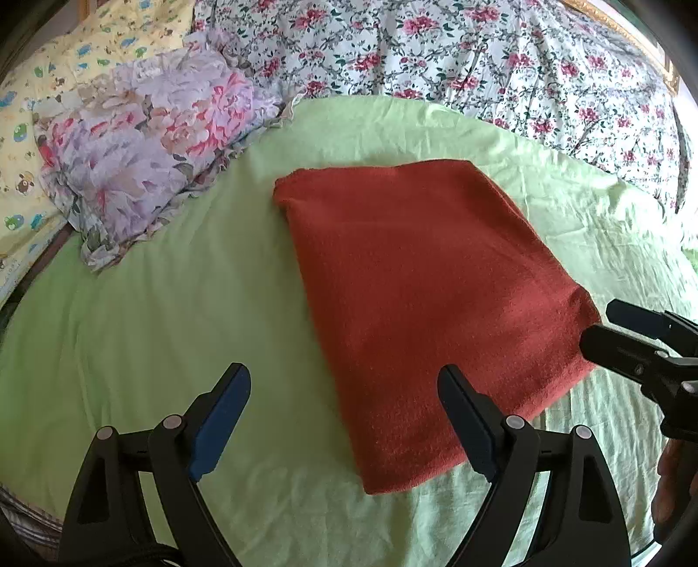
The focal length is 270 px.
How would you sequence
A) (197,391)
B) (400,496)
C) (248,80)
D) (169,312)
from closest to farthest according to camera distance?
1. (400,496)
2. (197,391)
3. (169,312)
4. (248,80)

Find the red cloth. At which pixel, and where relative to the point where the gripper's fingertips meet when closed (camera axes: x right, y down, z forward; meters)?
(418, 305), offset (0.051, -0.026, 0.049)

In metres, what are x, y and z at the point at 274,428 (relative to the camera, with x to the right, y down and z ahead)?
(-0.048, 0.095, 0.167)

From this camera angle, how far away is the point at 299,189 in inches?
10.41

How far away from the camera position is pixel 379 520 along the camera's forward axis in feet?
0.427

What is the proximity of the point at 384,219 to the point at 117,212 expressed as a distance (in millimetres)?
324

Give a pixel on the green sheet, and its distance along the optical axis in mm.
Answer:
[183, 305], 222 mm

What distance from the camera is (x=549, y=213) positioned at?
30.1 cm

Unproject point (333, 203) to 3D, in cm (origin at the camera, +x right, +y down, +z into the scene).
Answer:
(-0.9, -8.4, 24.3)

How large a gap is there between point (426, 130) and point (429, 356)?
1.214ft

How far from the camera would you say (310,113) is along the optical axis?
375mm

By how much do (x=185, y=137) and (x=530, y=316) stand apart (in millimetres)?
435

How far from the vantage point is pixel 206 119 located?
0.287 m

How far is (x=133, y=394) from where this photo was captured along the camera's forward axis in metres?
0.170

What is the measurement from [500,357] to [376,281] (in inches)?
4.13

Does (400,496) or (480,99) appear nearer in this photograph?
(400,496)

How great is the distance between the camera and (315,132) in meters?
0.355

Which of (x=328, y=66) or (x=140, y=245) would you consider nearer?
(x=140, y=245)

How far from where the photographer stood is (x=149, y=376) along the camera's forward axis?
0.594 feet
